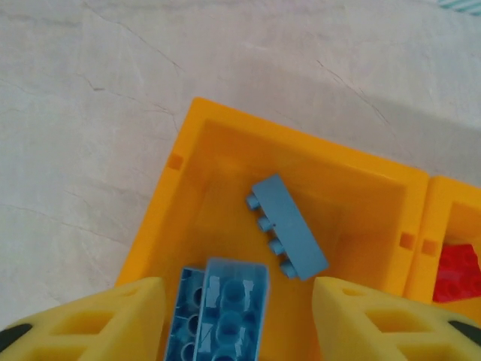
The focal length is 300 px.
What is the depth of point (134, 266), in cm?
12.9
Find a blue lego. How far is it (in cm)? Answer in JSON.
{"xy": [294, 240], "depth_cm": 17.4}
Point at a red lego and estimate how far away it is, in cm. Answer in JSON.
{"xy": [458, 280], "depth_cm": 17.8}
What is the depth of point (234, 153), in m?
0.18
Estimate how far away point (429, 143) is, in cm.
22.2
